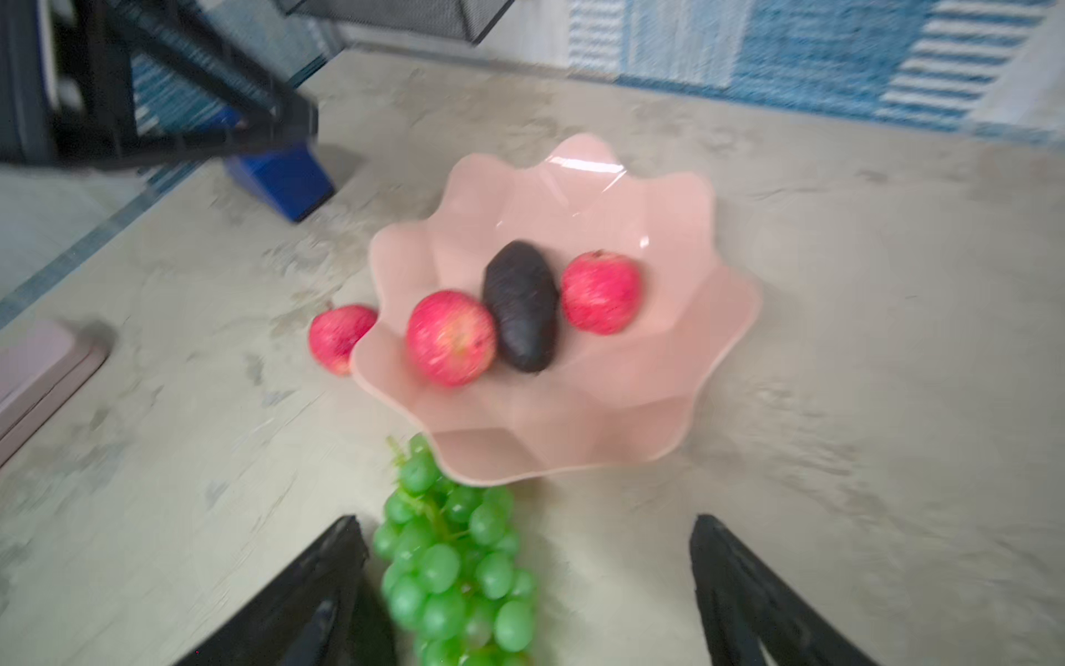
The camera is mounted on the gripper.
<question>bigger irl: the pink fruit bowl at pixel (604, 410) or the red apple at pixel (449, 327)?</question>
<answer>The pink fruit bowl</answer>
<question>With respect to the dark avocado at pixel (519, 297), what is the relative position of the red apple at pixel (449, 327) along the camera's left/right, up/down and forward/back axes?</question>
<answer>40 mm to the left; 18 mm down; 25 mm back</answer>
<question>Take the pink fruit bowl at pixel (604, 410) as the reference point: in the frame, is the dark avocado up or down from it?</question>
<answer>Up</answer>
